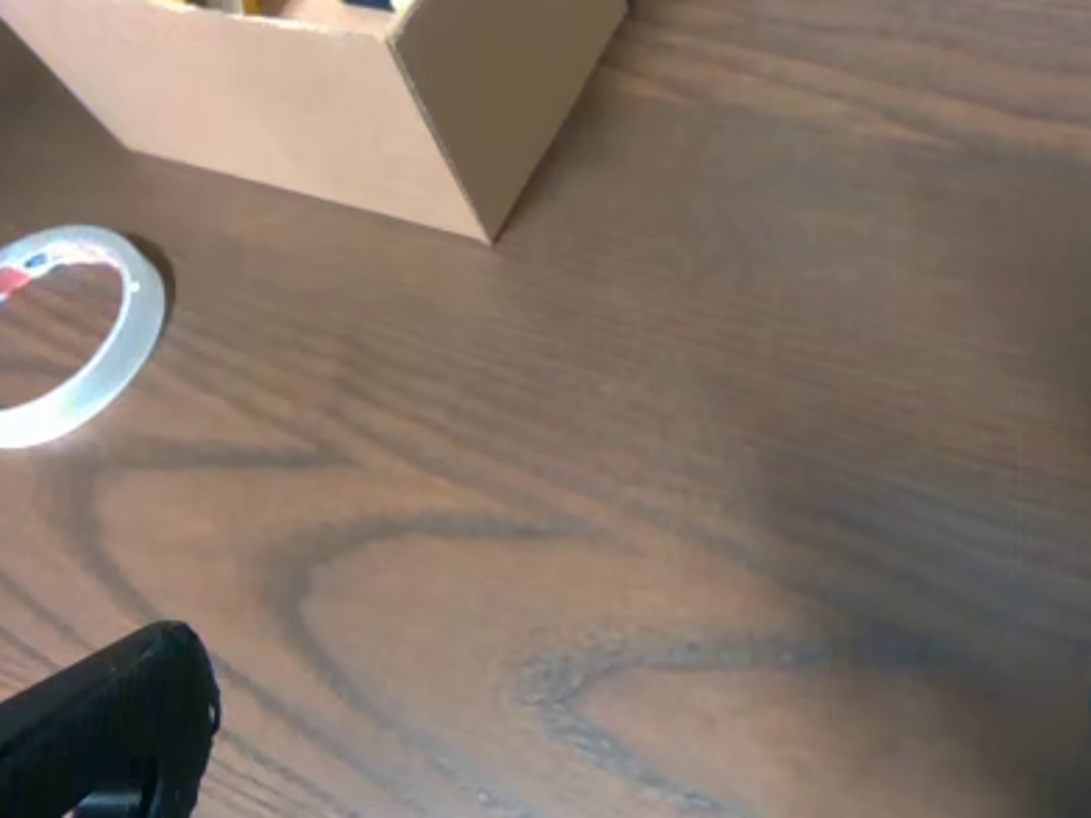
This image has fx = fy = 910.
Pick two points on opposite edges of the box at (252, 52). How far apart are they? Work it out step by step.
True span ≈ 21.7 cm
Endpoints: (34, 52), (599, 52)
Span in pixels = 599 − 34 = 565 px
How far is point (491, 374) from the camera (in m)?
0.313
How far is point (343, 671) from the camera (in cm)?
27.0
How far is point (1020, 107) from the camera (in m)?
0.336
